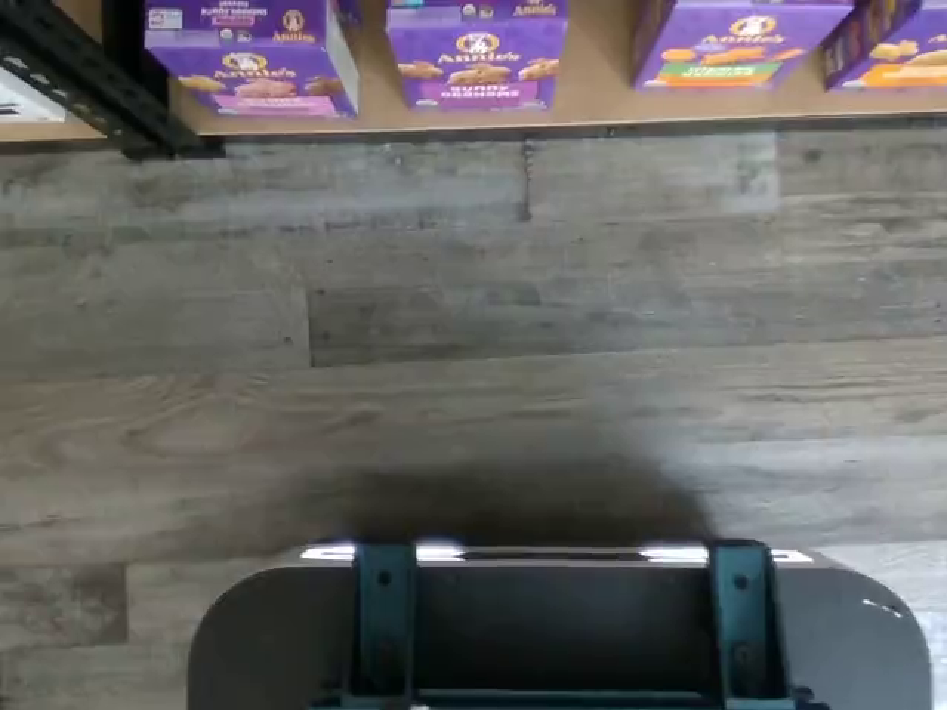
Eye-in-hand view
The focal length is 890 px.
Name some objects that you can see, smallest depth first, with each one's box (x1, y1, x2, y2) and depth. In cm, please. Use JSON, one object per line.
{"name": "purple snack box", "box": [145, 0, 358, 118], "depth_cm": 70.2}
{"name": "purple snack box", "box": [388, 0, 568, 111], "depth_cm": 73.2}
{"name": "purple snack box", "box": [823, 0, 947, 90], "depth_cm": 75.4}
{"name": "purple snack box", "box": [635, 0, 854, 89], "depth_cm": 75.8}

